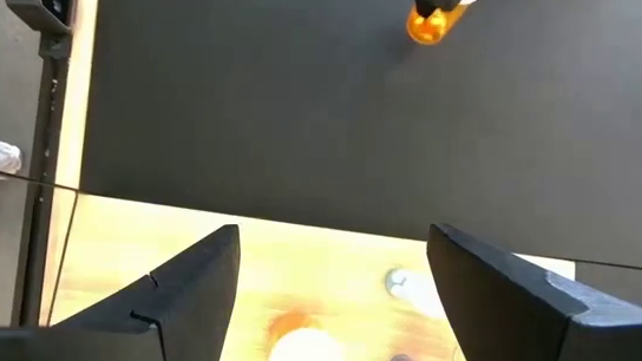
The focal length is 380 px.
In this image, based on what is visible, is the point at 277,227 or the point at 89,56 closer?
the point at 277,227

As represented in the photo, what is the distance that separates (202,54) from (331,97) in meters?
0.12

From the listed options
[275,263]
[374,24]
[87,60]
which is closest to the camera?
[275,263]

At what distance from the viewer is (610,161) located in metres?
0.40

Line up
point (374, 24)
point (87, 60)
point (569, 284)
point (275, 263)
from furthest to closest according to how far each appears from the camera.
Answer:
point (374, 24) > point (87, 60) > point (275, 263) > point (569, 284)

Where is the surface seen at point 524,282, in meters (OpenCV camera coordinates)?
(0.037, 0.019, 0.071)

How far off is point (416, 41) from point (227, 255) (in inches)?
13.75

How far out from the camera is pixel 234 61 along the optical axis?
34.9cm

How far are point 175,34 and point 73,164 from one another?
0.14 meters

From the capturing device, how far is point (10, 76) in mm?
1007

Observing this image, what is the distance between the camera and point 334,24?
37.1 cm

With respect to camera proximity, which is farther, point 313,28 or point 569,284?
point 313,28

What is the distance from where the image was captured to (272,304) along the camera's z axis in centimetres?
28.2

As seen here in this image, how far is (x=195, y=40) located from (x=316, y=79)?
4.56 inches

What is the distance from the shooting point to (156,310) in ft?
0.20

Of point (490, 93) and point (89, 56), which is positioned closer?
point (89, 56)

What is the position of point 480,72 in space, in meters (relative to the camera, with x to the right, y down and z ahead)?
(0.160, -0.108, 0.390)

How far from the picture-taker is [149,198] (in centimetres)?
32.0

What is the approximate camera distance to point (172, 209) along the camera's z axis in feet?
0.92

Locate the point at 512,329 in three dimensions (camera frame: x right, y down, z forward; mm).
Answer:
(36, 28, 72)

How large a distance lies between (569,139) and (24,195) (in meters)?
0.51

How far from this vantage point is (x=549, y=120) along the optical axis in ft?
1.30

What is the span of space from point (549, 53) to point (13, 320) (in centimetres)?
55.0
